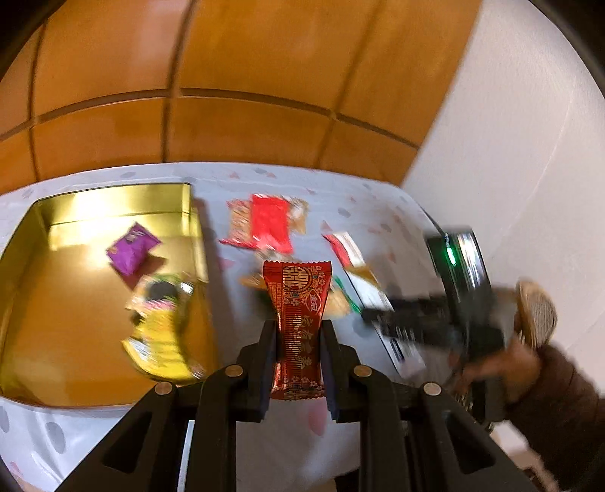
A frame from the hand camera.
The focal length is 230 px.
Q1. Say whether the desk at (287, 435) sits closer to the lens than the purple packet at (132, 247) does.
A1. Yes

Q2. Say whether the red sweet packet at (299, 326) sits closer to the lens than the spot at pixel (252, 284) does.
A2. Yes

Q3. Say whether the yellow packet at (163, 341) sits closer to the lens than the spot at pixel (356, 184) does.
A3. Yes

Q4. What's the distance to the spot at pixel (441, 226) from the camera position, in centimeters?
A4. About 66.4 centimeters

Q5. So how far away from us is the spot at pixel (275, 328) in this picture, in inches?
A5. About 4.2 inches

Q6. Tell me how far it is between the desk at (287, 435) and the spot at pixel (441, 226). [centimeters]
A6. About 75.0 centimeters

